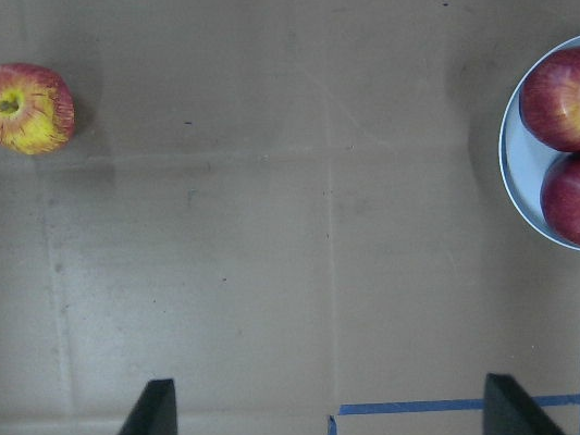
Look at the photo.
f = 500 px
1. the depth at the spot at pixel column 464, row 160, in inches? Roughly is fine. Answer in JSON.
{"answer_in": 17}
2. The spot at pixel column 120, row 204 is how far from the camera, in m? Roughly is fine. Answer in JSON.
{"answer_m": 0.44}
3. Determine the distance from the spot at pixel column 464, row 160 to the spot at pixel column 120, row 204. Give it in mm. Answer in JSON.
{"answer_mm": 304}
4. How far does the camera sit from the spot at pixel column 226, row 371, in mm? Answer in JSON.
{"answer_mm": 465}
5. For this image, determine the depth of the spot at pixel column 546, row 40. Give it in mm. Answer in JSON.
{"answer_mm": 419}
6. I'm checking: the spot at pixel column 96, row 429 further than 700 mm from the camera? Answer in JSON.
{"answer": false}
